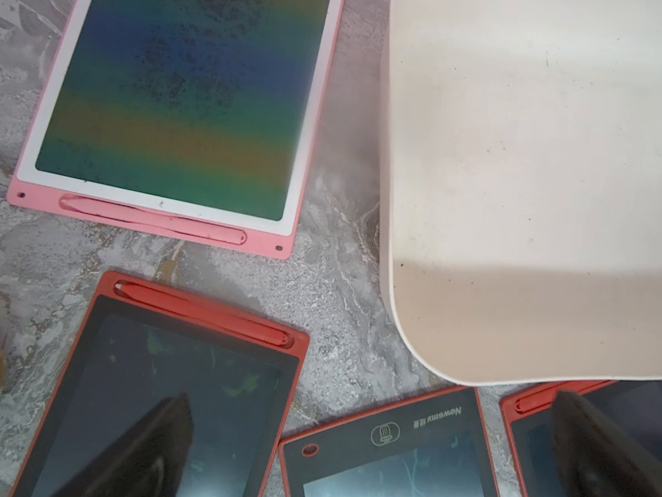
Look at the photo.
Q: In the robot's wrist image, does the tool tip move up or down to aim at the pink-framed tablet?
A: up
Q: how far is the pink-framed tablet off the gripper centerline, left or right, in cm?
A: left: 13.7cm
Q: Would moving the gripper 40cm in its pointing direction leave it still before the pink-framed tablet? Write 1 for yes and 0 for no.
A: 0
